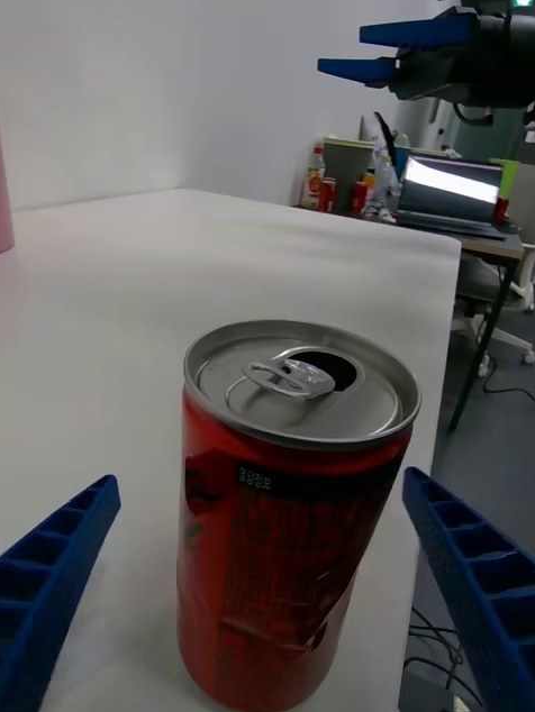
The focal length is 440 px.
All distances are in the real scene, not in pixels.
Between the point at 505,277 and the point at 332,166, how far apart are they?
2.358 ft

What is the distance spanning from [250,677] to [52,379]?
0.690 feet

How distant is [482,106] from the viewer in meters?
0.499

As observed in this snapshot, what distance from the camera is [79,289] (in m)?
0.402

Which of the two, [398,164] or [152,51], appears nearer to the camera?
[152,51]

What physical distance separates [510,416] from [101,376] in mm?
1934

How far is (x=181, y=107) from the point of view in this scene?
0.896 meters

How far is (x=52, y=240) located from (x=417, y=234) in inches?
23.40

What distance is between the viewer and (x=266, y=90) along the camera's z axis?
1196 millimetres

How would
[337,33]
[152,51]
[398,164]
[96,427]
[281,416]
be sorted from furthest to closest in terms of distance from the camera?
[398,164] > [337,33] > [152,51] > [96,427] > [281,416]

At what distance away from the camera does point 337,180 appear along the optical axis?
5.368 feet

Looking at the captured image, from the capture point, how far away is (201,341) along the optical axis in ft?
0.351

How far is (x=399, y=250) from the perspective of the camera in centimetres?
66.0

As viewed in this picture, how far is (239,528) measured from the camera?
0.093 meters

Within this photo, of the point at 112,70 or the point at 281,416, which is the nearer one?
the point at 281,416

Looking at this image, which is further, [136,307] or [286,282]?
[286,282]

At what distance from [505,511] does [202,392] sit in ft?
5.085

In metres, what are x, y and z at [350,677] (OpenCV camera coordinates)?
(0.026, 0.103, 0.139)

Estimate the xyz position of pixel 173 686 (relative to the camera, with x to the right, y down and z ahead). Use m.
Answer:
(-0.028, 0.100, 0.131)

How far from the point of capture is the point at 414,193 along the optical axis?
172.2 centimetres

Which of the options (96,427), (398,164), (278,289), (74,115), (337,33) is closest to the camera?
(96,427)

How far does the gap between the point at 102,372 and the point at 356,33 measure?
1.965 metres

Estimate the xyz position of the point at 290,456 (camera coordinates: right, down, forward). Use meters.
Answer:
(0.004, 0.019, 0.081)
